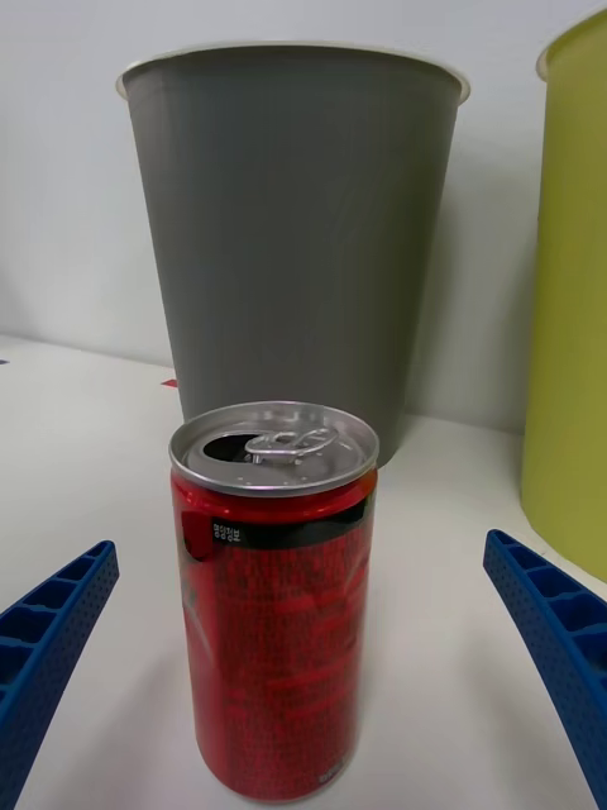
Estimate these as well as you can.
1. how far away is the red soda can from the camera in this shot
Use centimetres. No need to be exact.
Close to 10 cm.
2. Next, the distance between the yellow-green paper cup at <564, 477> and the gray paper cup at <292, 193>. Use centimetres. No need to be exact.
About 19 cm, straight-line.
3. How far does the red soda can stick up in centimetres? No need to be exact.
I'd say 11 cm.
